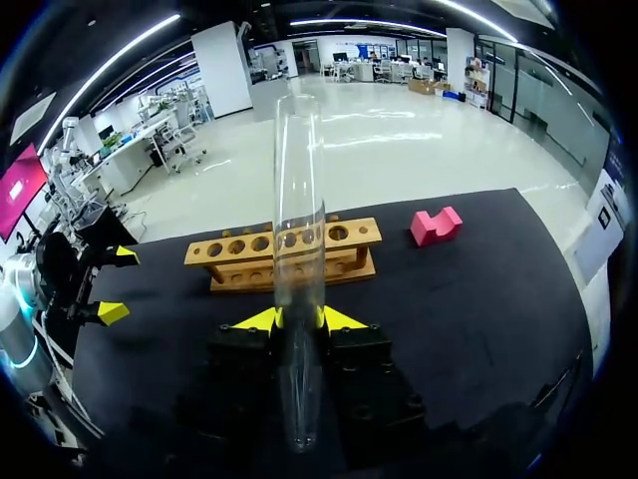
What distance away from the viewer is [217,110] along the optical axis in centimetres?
394.6

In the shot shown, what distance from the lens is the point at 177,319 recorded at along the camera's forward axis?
261 mm

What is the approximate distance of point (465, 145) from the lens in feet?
7.123

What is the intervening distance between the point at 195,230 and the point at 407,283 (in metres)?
1.716

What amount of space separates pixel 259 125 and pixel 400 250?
140.16 inches

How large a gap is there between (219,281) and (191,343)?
104mm

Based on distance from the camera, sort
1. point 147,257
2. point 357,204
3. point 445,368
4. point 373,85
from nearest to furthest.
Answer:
point 445,368 < point 147,257 < point 357,204 < point 373,85

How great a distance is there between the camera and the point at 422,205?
0.360m

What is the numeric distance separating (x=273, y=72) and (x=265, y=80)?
1.982 m

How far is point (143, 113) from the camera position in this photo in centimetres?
275.4

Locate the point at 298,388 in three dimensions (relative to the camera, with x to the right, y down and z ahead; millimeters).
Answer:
(-4, 73, 79)

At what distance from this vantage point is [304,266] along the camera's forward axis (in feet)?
0.295

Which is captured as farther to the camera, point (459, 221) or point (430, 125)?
point (430, 125)

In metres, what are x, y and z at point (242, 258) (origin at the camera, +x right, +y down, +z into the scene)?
(-0.071, 0.029, 0.227)

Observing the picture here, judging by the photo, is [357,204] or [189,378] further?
[357,204]

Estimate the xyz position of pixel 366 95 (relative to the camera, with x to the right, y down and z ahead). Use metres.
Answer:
(1.316, -3.012, 3.784)

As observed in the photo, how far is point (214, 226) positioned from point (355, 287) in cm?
156.2

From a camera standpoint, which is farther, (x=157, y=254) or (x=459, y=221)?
(x=157, y=254)

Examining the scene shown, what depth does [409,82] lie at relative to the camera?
13.680 ft

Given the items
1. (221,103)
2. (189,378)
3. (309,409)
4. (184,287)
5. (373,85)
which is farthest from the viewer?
(373,85)

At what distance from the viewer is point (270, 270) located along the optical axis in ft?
0.957

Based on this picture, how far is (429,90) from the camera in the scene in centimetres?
388.9

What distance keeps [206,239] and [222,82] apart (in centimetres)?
485.5
